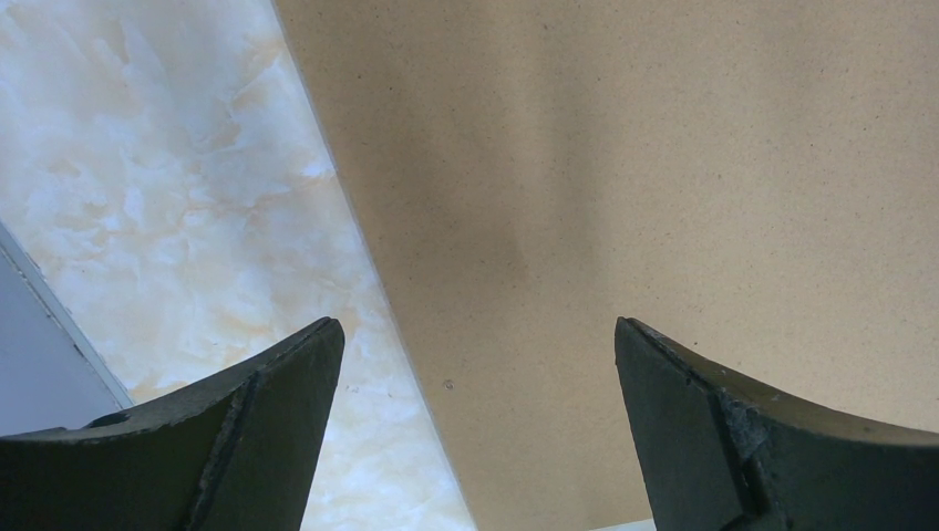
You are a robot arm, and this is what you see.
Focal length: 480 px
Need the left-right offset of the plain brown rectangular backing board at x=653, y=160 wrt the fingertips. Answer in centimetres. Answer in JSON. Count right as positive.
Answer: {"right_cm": 6.8}
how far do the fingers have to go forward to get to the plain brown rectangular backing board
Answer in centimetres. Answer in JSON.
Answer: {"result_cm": 6.7}
